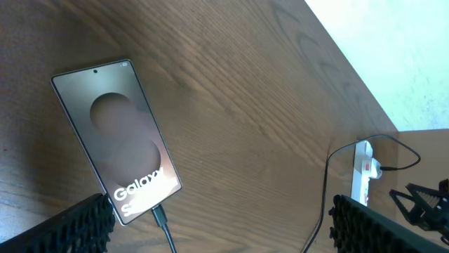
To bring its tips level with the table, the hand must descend 186 mm.
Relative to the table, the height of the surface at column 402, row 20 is 153 mm.
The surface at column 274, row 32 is 0 mm above the table.
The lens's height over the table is 261 mm.
